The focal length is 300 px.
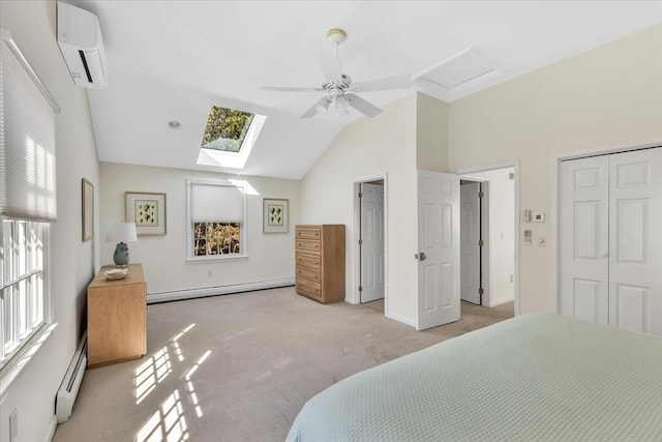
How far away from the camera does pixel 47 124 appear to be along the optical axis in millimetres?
1827

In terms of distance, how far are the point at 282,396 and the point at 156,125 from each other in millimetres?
3894

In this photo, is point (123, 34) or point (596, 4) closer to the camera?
point (596, 4)

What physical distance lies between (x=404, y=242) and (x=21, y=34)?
3708 millimetres

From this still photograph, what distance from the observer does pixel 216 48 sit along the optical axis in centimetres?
288

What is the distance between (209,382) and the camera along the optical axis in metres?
2.52

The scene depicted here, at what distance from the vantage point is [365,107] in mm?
2758

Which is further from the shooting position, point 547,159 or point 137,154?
point 137,154

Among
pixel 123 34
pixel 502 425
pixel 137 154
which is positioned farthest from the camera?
pixel 137 154

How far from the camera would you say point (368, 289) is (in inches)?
200

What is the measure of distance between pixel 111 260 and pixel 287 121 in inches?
139

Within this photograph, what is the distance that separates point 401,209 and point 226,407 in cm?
290

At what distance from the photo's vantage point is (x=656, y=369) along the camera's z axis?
1321mm

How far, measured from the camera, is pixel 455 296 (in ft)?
13.4

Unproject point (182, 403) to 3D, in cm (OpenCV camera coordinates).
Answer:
(-108, 133, 223)

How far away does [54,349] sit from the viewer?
2.01 metres

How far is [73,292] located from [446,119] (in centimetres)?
450

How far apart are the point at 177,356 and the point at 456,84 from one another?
4.32 metres

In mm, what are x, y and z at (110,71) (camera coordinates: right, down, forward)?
(-2377, -1603, 3281)

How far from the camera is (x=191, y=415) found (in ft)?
6.84

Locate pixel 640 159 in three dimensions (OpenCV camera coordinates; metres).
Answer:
(2.64, -0.52, 2.59)

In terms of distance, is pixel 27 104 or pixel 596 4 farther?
pixel 596 4

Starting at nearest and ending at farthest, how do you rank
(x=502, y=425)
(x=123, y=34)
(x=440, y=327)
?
1. (x=502, y=425)
2. (x=123, y=34)
3. (x=440, y=327)
